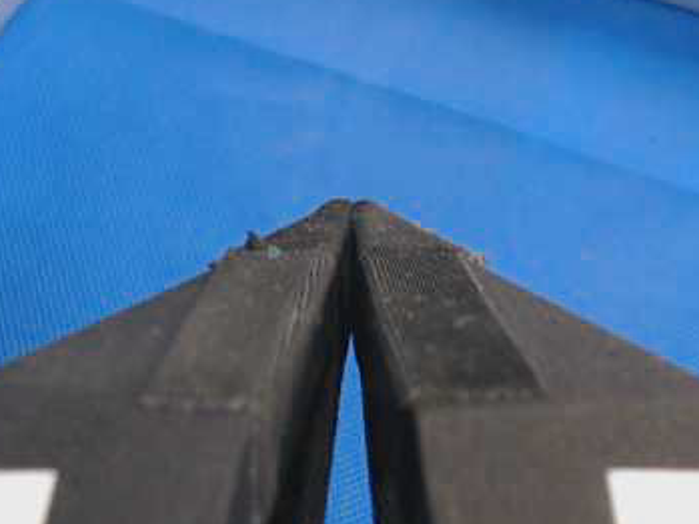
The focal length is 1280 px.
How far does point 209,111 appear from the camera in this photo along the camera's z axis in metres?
0.295

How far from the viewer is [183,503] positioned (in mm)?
71

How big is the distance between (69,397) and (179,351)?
12 millimetres

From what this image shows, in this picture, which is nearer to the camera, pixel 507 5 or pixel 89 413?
pixel 89 413

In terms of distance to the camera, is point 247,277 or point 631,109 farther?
point 631,109

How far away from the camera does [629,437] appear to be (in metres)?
0.077

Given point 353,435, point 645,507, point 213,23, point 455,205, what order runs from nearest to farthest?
point 645,507
point 353,435
point 455,205
point 213,23

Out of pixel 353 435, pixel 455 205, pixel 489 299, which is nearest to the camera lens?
pixel 489 299

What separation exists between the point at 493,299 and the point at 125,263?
0.169m

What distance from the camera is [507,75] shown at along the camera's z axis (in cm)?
31.0

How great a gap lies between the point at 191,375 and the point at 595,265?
0.652 feet

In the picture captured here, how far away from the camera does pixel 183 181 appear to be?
282mm

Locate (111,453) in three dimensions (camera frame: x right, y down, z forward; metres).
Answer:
(-0.014, 0.011, 0.076)

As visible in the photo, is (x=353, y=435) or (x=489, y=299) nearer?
(x=489, y=299)

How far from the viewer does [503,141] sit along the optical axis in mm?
296

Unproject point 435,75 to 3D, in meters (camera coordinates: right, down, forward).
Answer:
(0.021, -0.045, 0.308)

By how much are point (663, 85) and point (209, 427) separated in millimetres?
254

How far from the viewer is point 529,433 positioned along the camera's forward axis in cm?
7.7

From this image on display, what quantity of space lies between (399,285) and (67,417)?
1.64 inches

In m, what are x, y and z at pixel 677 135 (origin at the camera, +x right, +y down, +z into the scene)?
(0.078, -0.030, 0.301)

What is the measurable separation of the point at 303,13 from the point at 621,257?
0.336 feet

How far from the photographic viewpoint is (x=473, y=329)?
9.9 cm

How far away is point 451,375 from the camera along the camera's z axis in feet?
0.289
